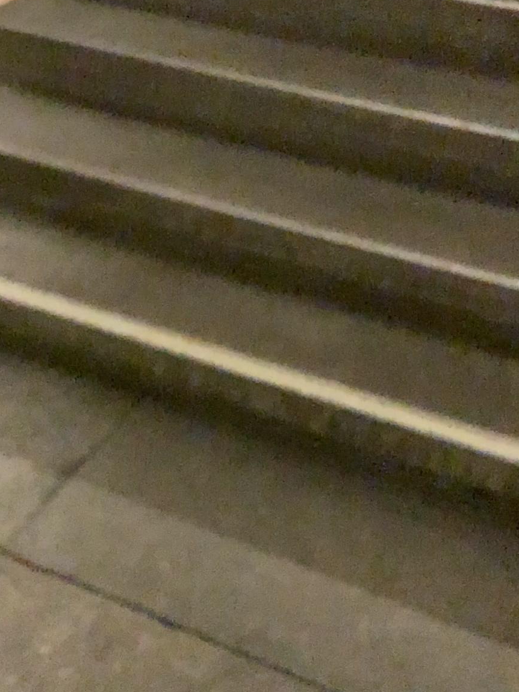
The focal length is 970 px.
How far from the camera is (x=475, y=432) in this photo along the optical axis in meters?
1.75

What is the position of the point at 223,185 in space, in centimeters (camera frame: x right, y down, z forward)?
(-8, -35, 212)

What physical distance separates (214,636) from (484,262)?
34.9 inches

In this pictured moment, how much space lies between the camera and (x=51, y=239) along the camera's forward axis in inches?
88.1

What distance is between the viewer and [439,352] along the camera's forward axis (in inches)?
76.0

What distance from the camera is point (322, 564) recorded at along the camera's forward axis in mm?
1692

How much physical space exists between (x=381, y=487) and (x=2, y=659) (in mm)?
742

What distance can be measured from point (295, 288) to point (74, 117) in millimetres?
756

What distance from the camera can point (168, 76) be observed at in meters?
2.26

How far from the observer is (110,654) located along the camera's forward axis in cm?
153

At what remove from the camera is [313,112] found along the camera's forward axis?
7.01ft

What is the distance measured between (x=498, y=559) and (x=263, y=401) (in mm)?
516

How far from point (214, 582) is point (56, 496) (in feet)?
1.16

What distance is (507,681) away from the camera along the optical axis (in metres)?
1.51

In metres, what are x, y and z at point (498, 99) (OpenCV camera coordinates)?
(0.53, -0.54, 2.14)

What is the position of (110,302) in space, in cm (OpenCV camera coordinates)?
(-31, -9, 203)

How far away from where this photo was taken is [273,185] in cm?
213

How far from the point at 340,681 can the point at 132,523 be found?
48 cm
